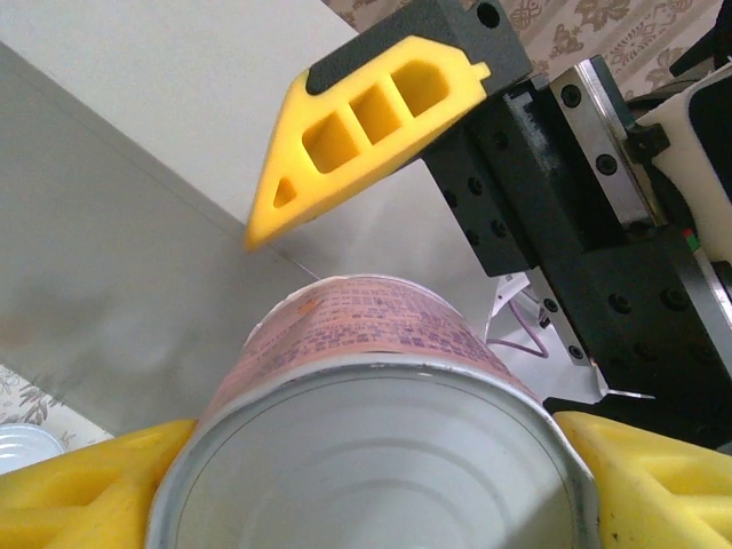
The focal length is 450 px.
(1) Camera distance of the point at (233,515) in centimetres? Digits only.
Solution: 6.7
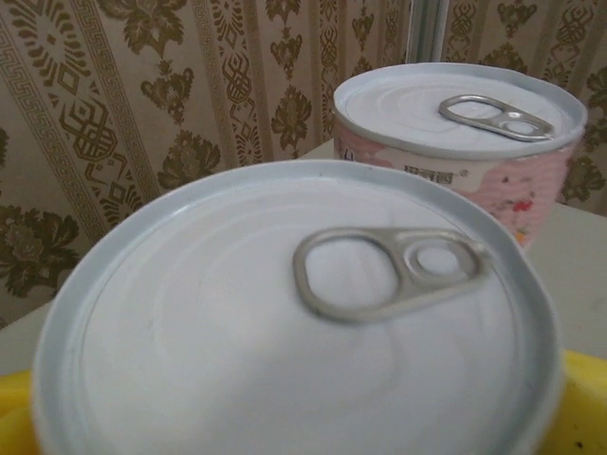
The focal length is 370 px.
(2) Camera distance of the point at (454,315) in centimetres? Digits only.
Solution: 8.3
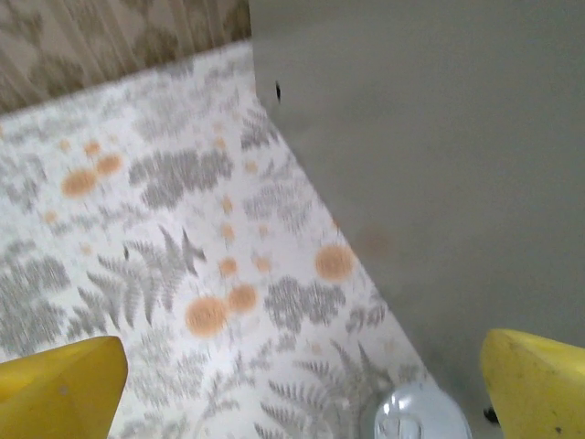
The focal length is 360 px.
(3) Camera distance of the point at (373,385) in centimetres? Digits only.
Solution: 34.1
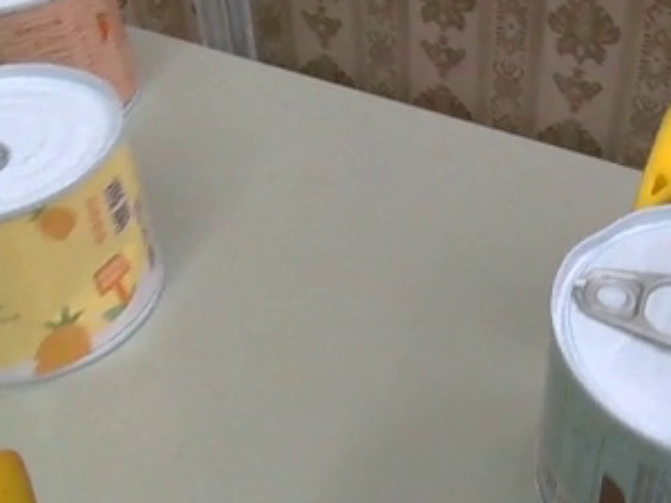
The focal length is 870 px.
(4) Camera distance of the point at (48,345) in centimetres? Digits only.
Solution: 26.4
